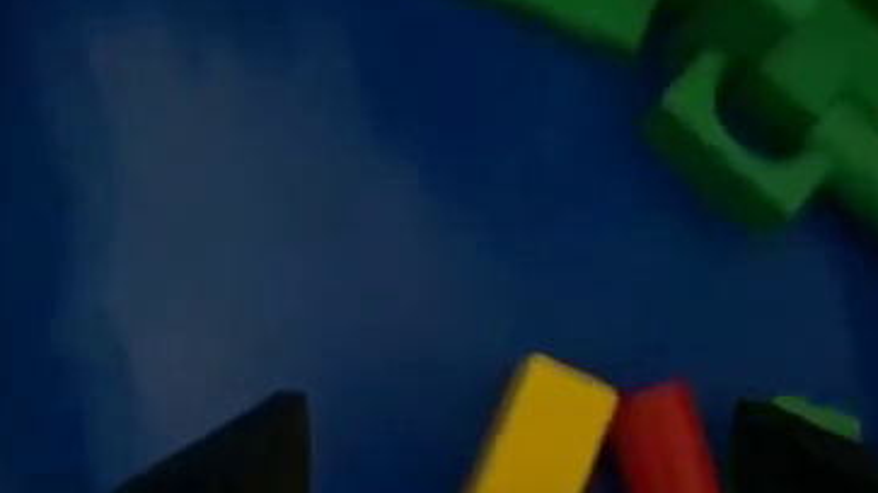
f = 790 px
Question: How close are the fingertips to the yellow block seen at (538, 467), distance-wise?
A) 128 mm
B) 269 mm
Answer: A)

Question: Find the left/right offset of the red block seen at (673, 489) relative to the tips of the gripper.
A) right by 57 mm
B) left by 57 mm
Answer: A)

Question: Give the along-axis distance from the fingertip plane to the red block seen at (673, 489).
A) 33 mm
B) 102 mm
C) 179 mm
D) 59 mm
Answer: B)

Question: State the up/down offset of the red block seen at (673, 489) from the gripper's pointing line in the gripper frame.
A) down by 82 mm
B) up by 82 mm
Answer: A)

